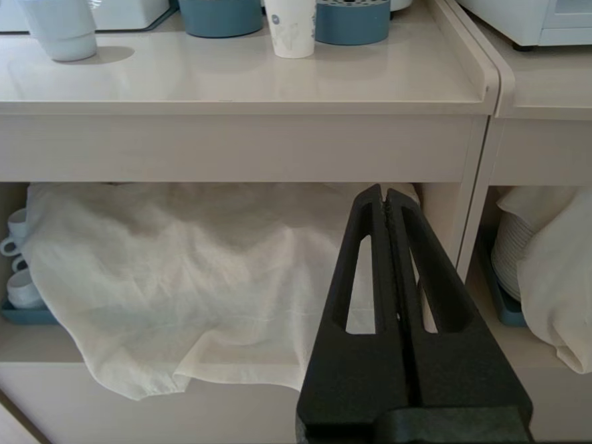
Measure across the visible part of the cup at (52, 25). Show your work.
True size ≈ 7.4 cm
Edges: (30, 33), (91, 12)
Apparent size = √((91 - 30)² + (33 - 12)²) = 65 px
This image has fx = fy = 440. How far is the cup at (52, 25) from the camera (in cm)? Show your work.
Distance = focal length · true size / apparent size = 440 · 7.4 / 65 = 50.1 cm
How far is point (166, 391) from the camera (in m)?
0.781
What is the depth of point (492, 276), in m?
0.908
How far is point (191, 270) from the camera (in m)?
0.745
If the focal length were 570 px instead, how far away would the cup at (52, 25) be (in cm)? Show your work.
Distance = focal length · true size / apparent size = 570 · 7.4 / 65 = 64.9 cm
